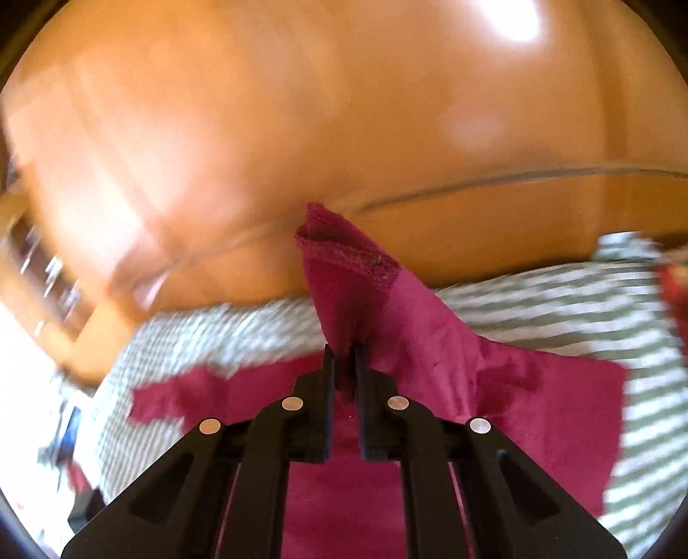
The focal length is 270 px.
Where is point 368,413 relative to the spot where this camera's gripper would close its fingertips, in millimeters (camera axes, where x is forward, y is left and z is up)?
(-49, -7, -5)

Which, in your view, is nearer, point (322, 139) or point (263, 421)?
point (263, 421)

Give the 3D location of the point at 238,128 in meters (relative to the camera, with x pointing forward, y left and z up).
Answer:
(0.280, 0.136, 0.204)

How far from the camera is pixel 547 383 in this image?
198mm

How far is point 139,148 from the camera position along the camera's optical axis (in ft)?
0.990

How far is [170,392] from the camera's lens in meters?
0.435

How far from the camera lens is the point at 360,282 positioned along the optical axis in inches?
4.96

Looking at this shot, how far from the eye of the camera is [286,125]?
10.79 inches

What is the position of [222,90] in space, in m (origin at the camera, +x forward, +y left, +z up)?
(0.238, 0.151, 0.246)

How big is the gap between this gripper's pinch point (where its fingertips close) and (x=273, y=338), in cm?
32.7

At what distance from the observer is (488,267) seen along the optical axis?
0.366 metres

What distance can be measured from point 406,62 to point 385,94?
46 mm

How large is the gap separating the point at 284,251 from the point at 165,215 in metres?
0.256

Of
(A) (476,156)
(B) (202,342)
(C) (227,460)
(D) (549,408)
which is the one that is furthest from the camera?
(B) (202,342)

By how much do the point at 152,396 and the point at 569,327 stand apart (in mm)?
772

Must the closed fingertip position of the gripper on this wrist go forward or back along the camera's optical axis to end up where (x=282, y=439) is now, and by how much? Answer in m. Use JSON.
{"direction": "back", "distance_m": 0.064}

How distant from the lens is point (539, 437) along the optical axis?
16.8 centimetres

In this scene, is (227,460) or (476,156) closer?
(227,460)

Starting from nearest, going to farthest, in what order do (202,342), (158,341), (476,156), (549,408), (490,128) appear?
(549,408) → (490,128) → (476,156) → (202,342) → (158,341)

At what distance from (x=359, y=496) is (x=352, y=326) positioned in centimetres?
20.0

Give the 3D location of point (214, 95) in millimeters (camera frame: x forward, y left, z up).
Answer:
(245, 165, 245)

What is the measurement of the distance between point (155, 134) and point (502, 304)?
56.2cm

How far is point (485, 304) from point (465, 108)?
0.789 ft

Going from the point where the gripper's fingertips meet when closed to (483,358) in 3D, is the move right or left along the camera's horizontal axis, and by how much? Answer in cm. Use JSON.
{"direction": "right", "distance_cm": 14.7}

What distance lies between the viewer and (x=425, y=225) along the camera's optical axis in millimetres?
344

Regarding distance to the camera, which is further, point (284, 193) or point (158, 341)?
point (158, 341)

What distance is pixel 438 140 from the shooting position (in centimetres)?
25.5
